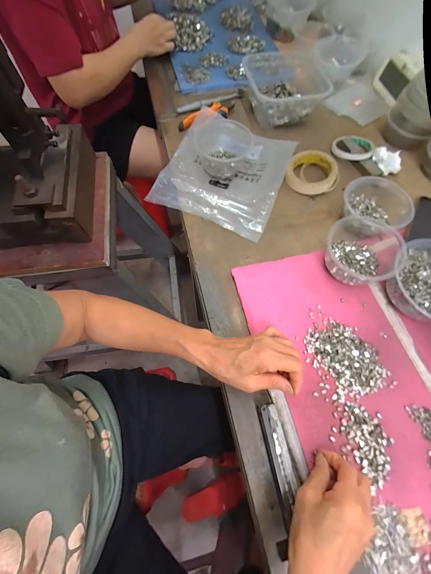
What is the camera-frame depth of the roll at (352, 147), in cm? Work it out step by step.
Edge pixels: (331, 143), (373, 153)
Physical span parallel to the image plane ≈ 9.4 cm
Apparent span = √((373 − 331)² + (153 − 143)²) = 43 px
Focal length ≈ 250 px
Distance from the camera = focal length × physical span ÷ apparent span = 250 × 9.4 ÷ 43 = 54.7 cm
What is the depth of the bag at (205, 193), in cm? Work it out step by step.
Edge pixels: (160, 171), (270, 213)
Physical span parallel to the image plane ≈ 24.1 cm
Apparent span = √((270 − 160)² + (213 − 171)²) = 118 px
Distance from the camera = focal length × physical span ÷ apparent span = 250 × 24.1 ÷ 118 = 51.1 cm
